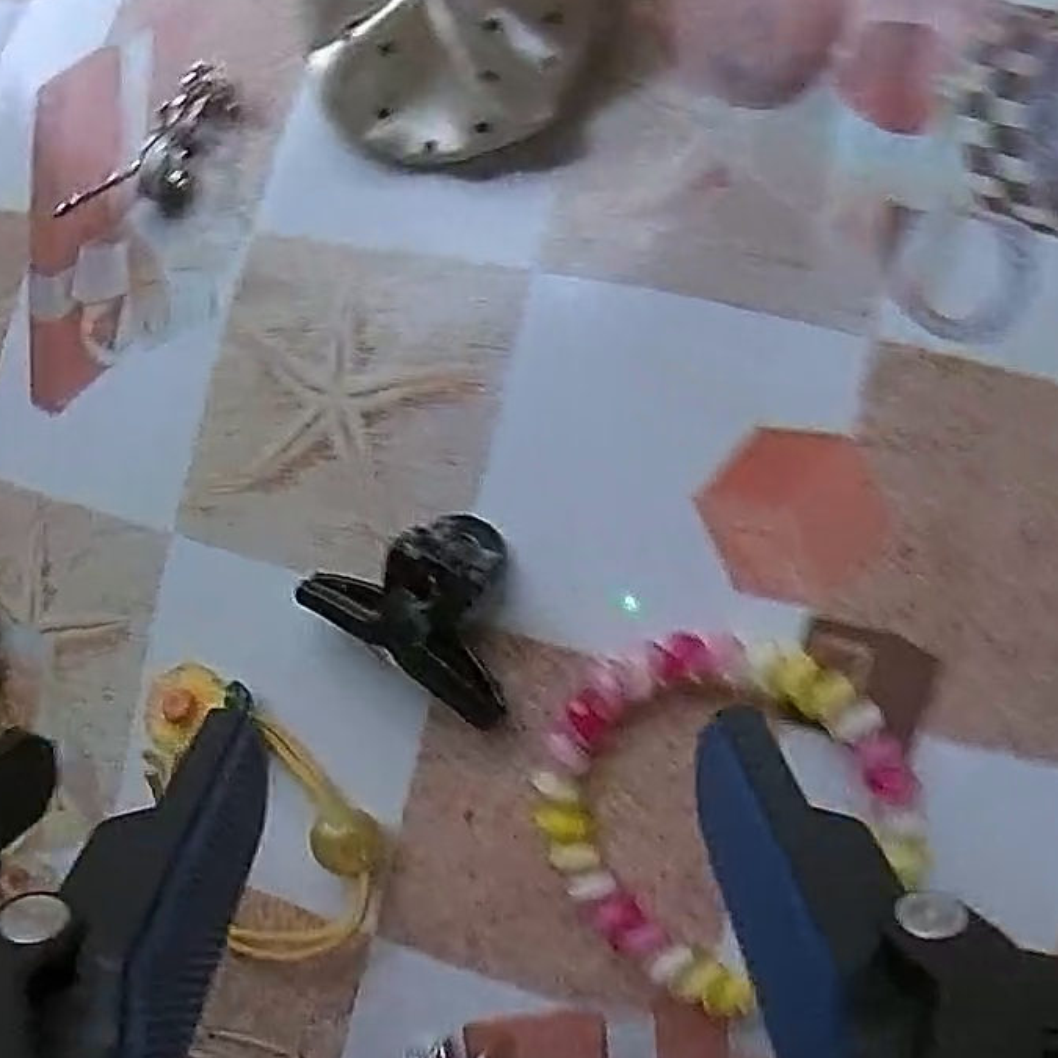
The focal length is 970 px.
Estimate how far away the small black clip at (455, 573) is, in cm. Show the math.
Physical span ≈ 3.0 cm
Opposite edges: (393, 662), (490, 525)
Span in pixels = √((490 - 393)² + (662 - 525)²) = 168 px
Depth = focal length × physical span / span in pixels = 970 × 3.0 / 168 = 17.3 cm
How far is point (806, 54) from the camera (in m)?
0.17
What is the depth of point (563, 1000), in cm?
16.4
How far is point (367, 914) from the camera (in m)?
0.18
